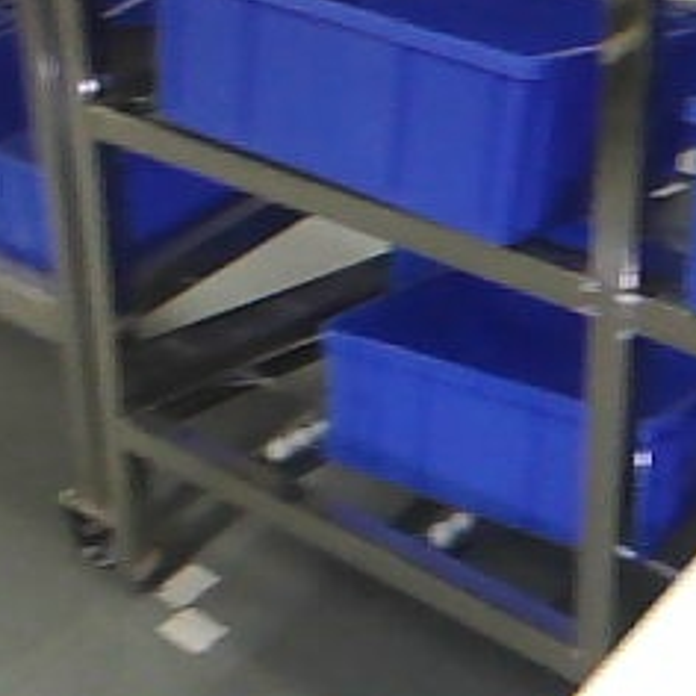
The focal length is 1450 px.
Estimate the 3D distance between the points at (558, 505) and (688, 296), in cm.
43.3
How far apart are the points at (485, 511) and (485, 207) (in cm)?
45.6
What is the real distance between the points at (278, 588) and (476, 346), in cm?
40.3
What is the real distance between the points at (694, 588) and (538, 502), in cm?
71.3
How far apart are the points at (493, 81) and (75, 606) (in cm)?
103.9
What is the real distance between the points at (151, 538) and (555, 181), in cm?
94.0
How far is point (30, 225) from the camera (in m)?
1.744
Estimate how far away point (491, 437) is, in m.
1.552
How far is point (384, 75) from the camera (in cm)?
127.6
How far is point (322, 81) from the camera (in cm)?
132.0
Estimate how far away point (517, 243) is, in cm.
127.2
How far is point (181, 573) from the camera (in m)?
1.896
